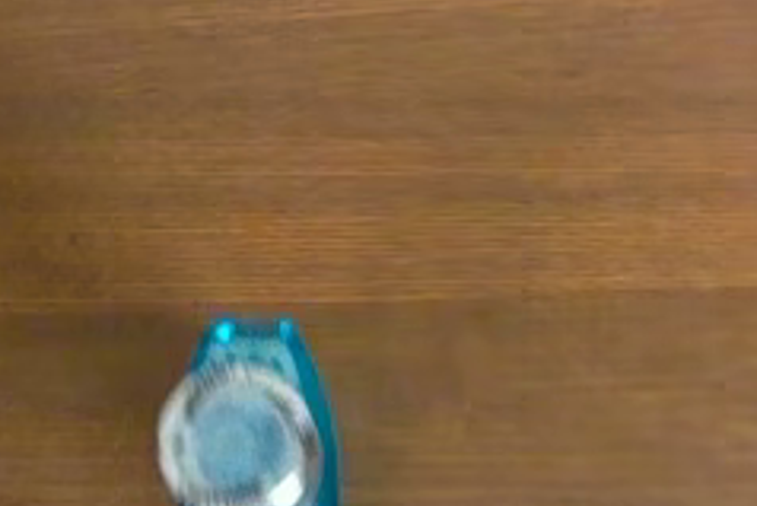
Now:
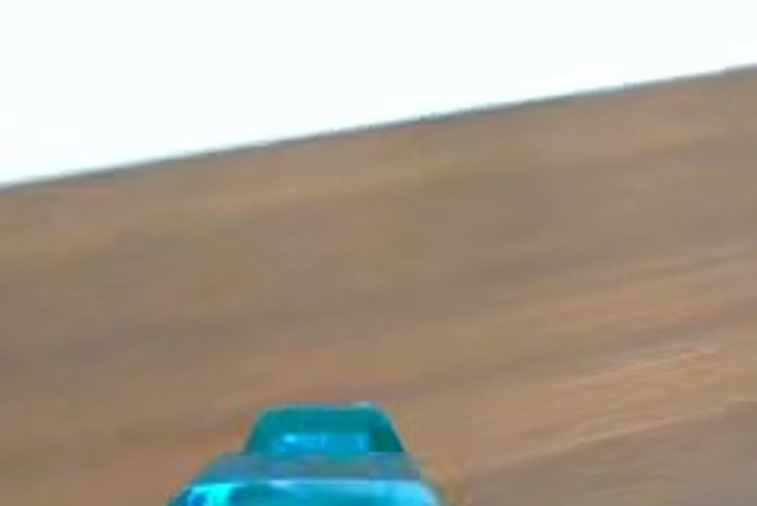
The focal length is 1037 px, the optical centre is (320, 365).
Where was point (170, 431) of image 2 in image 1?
[514, 196]
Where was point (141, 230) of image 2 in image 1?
[512, 14]
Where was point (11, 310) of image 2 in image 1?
[386, 69]
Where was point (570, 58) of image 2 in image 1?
out of view
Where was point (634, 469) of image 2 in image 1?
out of view
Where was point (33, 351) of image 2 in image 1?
[401, 108]
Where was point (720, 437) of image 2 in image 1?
out of view
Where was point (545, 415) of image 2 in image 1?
out of view
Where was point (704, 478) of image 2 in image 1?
out of view
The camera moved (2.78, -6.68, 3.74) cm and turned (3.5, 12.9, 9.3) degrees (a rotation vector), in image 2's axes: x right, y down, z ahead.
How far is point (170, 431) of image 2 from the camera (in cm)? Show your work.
Match in image 1: (514, 196)
Lens distortion: small
Corrected for the turn = (514, 196) rotated by (-3.5, -12.9, -9.3) degrees = (255, 253)
Shift in y = 253 - 431 = -178 px
Pixels from centre = 253 - 365 = -112 px
Depth = (focal length * move down - pixels from centre * move ahead) / shift = (1037 * (-6.68) - (-112) * 3.74) / (-178) = (-6927.16 - (-418.88)) / (-178) = -6508.28 / (-178) = 36.6 cm
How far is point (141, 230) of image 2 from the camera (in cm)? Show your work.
Match in image 1: (512, 14)
Lens distortion: small
Corrected for the turn = (512, 14) rotated by (-3.5, -12.9, -9.3) degrees = (224, 79)
Shift in y = 79 - 230 = -151 px
Pixels from centre = 79 - 365 = -286 px
Depth = (focal length * move down - pixels from centre * move ahead) / shift = (1037 * (-6.68) - (-286) * 3.74) / (-151) = (-6927.16 - (-1069.64)) / (-151) = -5857.52 / (-151) = 38.8 cm
